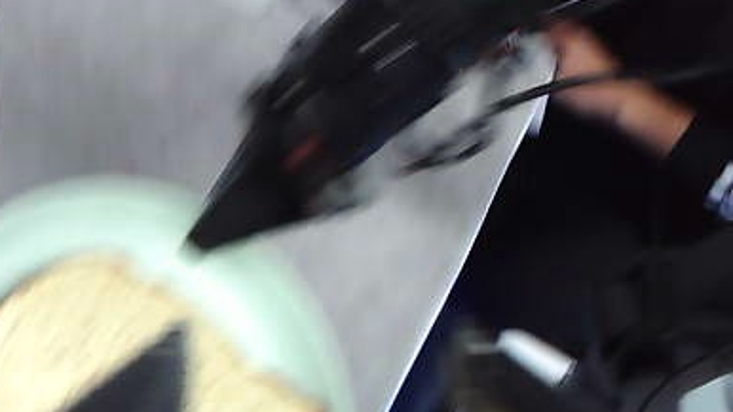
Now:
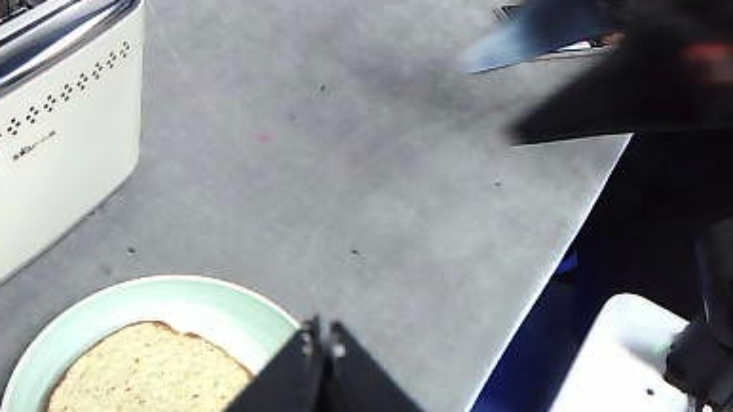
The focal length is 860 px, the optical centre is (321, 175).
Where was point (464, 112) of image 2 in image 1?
hidden
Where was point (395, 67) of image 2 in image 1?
hidden
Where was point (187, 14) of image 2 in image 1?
[40, 24]
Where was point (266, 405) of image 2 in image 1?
on the gripper
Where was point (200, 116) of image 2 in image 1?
[57, 145]
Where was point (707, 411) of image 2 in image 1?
out of view
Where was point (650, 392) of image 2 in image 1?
out of view
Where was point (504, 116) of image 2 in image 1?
hidden
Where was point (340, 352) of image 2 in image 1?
on the gripper
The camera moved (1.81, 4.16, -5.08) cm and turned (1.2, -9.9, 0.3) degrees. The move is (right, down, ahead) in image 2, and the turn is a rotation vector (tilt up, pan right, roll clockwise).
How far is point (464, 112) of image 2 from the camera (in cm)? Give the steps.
In image 1: hidden, so can't triangulate
Depth by eye: about 78.6 cm
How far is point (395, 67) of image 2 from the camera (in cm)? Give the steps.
In image 1: hidden, so can't triangulate
Depth by eye: about 81.5 cm
